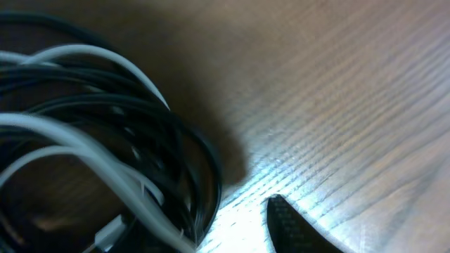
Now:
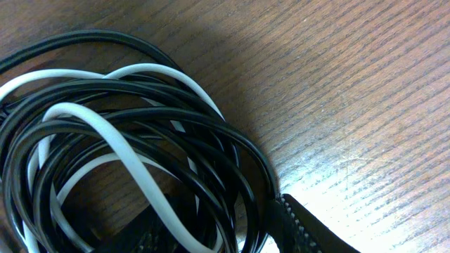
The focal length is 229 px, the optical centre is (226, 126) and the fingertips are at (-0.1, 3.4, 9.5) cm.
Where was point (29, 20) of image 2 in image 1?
out of view
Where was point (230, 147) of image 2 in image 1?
[172, 131]
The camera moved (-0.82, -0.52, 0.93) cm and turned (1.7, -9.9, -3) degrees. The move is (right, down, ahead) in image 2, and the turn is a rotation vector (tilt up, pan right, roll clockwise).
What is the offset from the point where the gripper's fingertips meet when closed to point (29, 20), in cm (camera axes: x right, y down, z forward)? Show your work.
Same point in image 1: out of view, so can't triangulate
Depth by eye ≈ 8.9 cm
Right of the camera = (x - centre x) * depth / focal length = (29 - 226) * 8.9 / 229 = -7.7 cm
Down from the camera = (y - centre y) * depth / focal length = (20 - 126) * 8.9 / 229 = -4.1 cm
From the fingertips = (right, down, depth) - fingertips = (-7.7, -4.1, 8.9) - (-0.1, 3.4, 9.5) = (-7.6, -7.5, -0.6) cm
Between the fingers? no
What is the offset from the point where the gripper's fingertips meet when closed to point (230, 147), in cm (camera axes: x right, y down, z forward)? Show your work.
Same point in image 1: (172, 131)
Lens distortion: small
With the camera's turn undone = (172, 131) rotated by (-1.7, 9.9, 3) degrees = (212, 136)
Disparity in x = 212 - 230 = -18 px
Pixels from centre = 212 - 226 = -14 px
Depth = (focal length * move right - pixels from centre * move ahead) / disparity = (229 * (-0.82) - (-14) * 0.93) / (-18) = (-187.78 - (-13.02)) / (-18) = -174.76 / (-18) = 9.7 cm
Right of the camera = (x - centre x) * depth / focal length = (230 - 226) * 9.7 / 229 = 0.2 cm
Down from the camera = (y - centre y) * depth / focal length = (147 - 126) * 9.7 / 229 = 0.9 cm
From the fingertips = (right, down, depth) - fingertips = (0.2, 0.9, 9.7) - (-0.1, 3.4, 9.5) = (0.3, -2.5, 0.2) cm
Between the fingers? no
